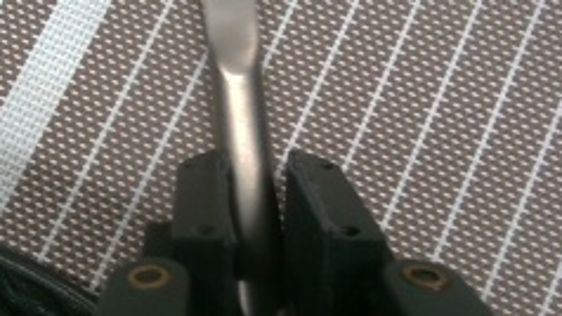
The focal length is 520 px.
**Question:** Is a brown-and-white striped placemat visible? (Y/N)
**Answer:** Y.

**Question:** How far into the scene is the spot at (336, 234), counting from the camera?
**Answer:** 7.4 centimeters, roughly.

**Question:** Estimate depth: the spot at (397, 100).
**Answer:** Maybe 11.8 centimeters.

